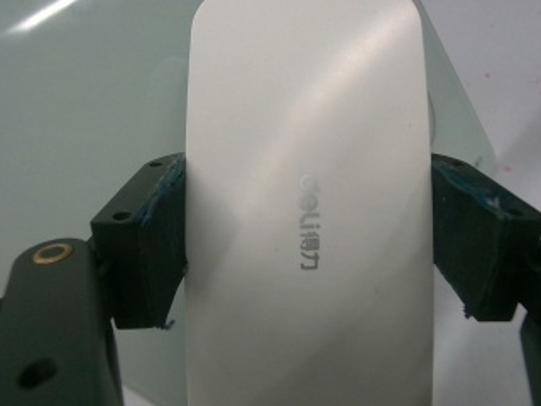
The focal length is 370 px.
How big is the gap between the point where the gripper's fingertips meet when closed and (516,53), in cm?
27.6

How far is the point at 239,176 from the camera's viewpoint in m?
0.09

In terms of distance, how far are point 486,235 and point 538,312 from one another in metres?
0.01

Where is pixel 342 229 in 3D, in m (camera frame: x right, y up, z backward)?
(0.016, -0.006, -0.082)

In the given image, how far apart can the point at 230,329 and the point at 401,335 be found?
0.129ft

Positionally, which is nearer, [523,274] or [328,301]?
[523,274]

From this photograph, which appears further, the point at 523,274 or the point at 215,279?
the point at 215,279

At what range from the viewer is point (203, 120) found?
88 millimetres

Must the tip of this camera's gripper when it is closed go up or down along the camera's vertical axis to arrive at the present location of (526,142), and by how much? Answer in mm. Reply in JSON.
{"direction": "up", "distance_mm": 33}

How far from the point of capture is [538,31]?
28.4 centimetres

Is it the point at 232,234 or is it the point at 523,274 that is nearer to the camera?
the point at 523,274

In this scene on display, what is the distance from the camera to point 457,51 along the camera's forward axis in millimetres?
312

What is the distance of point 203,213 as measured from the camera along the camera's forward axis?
8.6 cm

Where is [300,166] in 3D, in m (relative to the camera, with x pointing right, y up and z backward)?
(0.007, 0.008, -0.083)

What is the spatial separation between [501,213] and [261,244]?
4.8 cm

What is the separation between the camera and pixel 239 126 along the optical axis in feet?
0.28

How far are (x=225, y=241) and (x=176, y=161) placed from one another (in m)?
0.02

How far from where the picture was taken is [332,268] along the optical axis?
8.2 cm

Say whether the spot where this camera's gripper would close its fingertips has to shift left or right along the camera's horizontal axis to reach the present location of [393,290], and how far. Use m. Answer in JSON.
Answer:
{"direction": "right", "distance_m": 0.019}

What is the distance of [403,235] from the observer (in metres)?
0.08

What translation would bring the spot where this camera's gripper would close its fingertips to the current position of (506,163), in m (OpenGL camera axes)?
(0.138, 0.020, -0.113)

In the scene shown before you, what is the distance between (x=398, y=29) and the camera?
8.5cm

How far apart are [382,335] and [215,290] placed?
40 millimetres

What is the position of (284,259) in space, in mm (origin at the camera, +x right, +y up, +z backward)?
(3, -13, -83)

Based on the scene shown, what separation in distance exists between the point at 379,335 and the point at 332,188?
35mm
